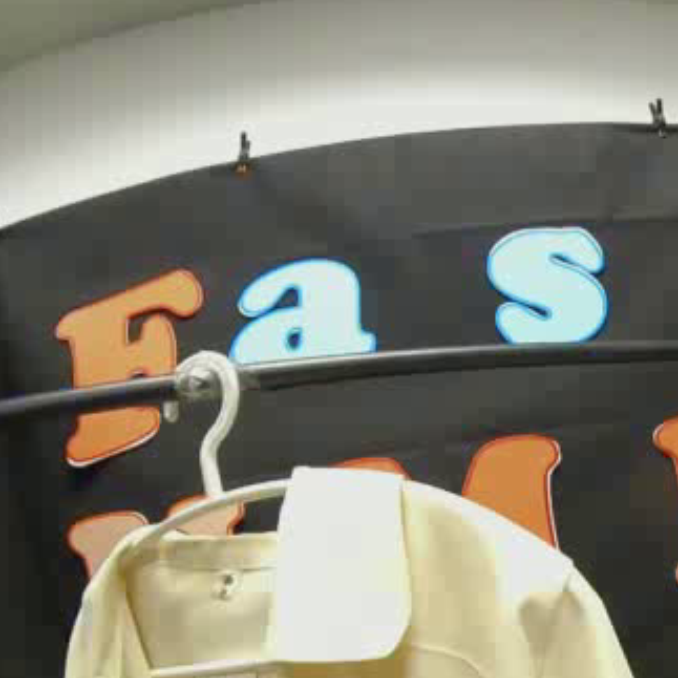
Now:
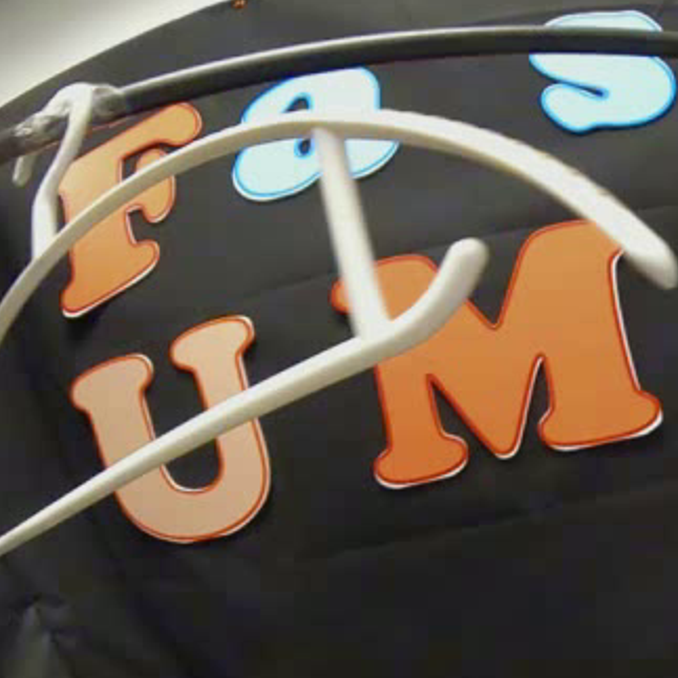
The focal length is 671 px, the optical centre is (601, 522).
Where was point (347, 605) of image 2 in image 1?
out of view
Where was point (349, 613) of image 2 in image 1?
out of view
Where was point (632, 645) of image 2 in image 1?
out of view
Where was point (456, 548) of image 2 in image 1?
out of view
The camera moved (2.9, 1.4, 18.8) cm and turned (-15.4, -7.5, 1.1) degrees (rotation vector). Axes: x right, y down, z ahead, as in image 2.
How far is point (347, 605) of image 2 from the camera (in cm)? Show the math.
Same point in image 1: out of view, so can't triangulate
Depth ≈ 92.2 cm
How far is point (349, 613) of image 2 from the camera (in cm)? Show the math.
Same point in image 1: out of view, so can't triangulate
Depth ≈ 92.6 cm
